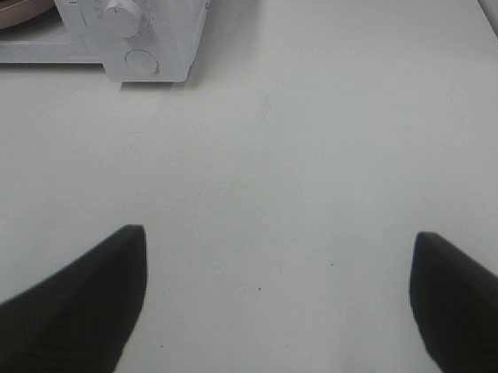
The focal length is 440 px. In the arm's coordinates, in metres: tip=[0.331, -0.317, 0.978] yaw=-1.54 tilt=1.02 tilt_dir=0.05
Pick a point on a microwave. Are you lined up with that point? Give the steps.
Microwave: pixel (169, 1)
Going straight down, the gripper lands: below the picture
Error right in the picture ≈ -0.114 m
Error up in the picture ≈ 0.347 m
Picture right, in the arm's axes = (cos(yaw), sin(yaw)) = (cos(-1.54), sin(-1.54)) = (0.031, -1.000)
Picture up, in the arm's axes = (-sin(yaw), cos(yaw)) = (1.000, 0.031)
Move = error right * picture right + error up * picture up = -0.114 * (0.031, -1.000) + 0.347 * (1.000, 0.031) = (0.343, 0.125) m
Target = tip + move = (0.331, -0.317) + (0.343, 0.125) = (0.674, -0.192) m
Distance to move = sqrt(0.343^2 + 0.125^2) = 0.365 m
Lined up (within 0.02 m)? 0.365 >= 0.02, so no
